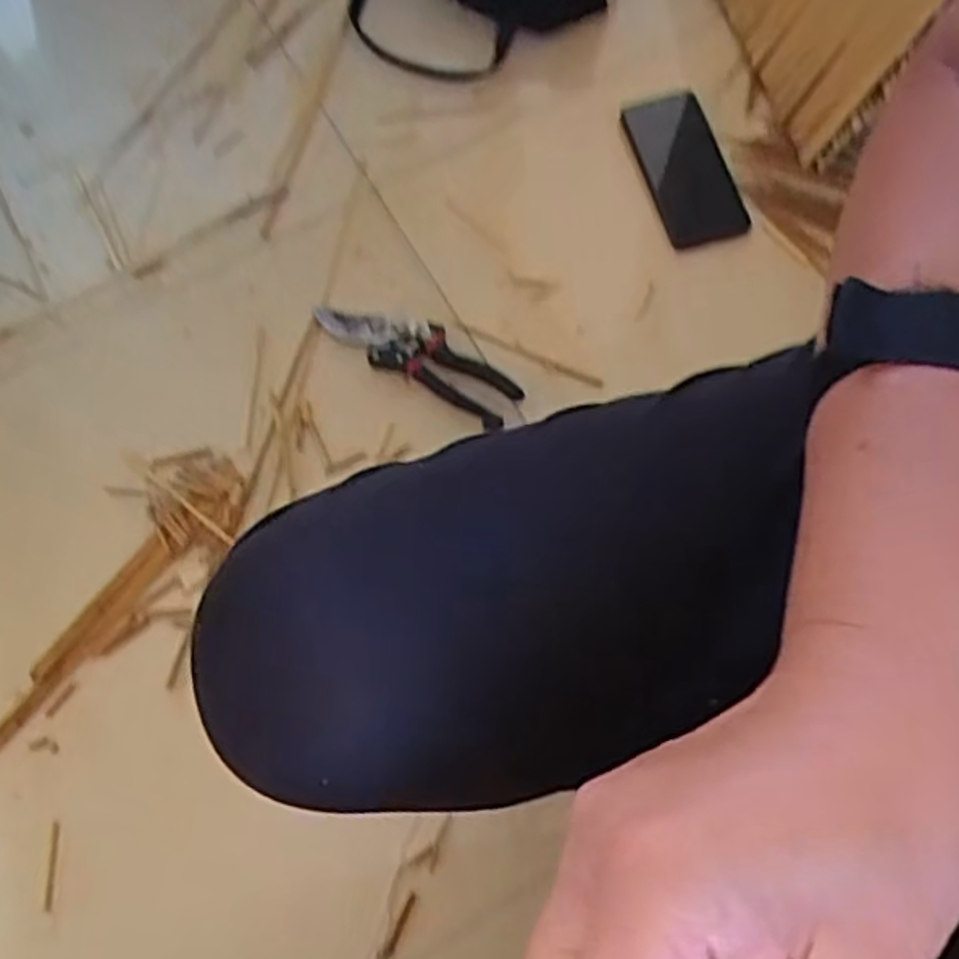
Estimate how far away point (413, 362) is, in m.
0.80
